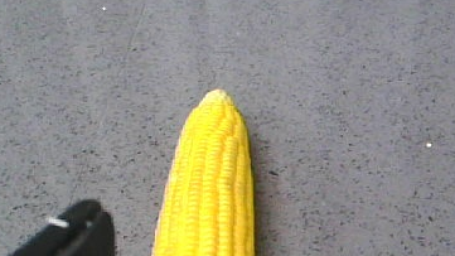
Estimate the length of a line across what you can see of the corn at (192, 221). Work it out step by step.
True span ~ 4.9 cm
Edges: (159, 216), (255, 233)
Apparent span = sqrt((255 - 159)**2 + (233 - 216)**2) = 97 px
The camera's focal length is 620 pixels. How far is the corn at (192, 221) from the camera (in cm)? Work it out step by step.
Depth = focal length * true span / apparent span = 620 * 4.9 / 97 = 31.3 cm
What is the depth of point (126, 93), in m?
0.467
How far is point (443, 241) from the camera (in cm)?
34.9
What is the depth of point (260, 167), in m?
0.401
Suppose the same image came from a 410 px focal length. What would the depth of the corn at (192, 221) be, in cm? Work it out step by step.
Depth = focal length * true span / apparent span = 410 * 4.9 / 97 = 20.7 cm
